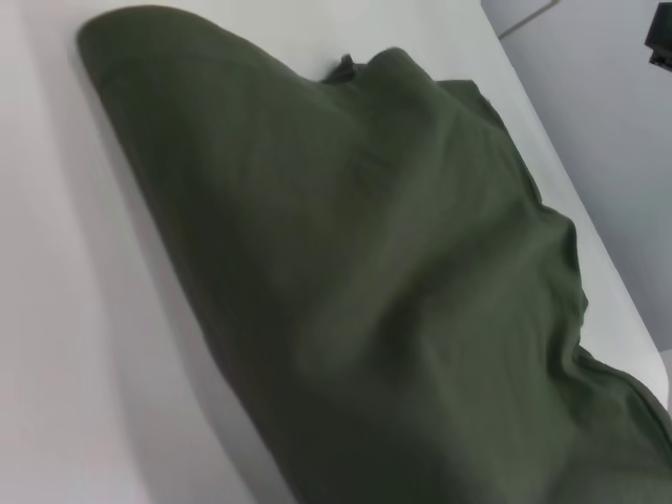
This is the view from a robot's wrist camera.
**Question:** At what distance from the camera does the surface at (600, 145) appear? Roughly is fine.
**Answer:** 28 in

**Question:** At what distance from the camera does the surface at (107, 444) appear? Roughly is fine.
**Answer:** 6 in

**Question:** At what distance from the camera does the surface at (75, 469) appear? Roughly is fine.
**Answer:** 6 in

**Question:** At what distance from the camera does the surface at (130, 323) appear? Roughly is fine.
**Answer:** 7 in

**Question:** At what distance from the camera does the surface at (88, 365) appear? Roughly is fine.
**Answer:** 7 in

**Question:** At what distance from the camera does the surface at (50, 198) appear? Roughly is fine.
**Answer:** 7 in

